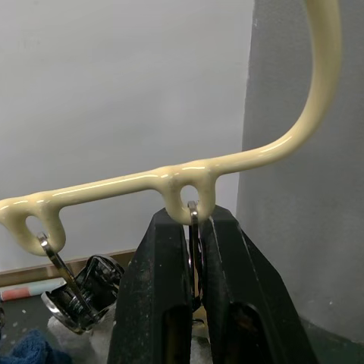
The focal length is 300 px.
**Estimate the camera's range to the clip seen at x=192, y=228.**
~8.3 cm.

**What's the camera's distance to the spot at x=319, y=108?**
~7.5 cm.

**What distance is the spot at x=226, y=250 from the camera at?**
~7.2 cm.

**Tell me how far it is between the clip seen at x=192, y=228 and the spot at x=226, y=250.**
~1.4 cm.

